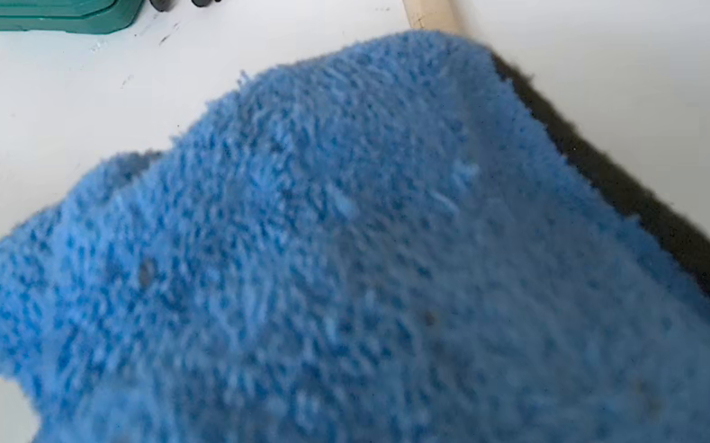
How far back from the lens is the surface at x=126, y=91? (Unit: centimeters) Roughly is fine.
Approx. 41 cm.
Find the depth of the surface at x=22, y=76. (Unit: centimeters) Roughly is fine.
Approx. 45 cm.
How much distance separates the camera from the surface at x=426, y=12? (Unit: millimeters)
Approx. 360 mm.
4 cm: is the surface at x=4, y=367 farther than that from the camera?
Yes.
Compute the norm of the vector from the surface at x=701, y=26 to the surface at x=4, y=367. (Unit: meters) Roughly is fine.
Approx. 0.34 m.
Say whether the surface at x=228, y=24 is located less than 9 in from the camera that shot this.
No.
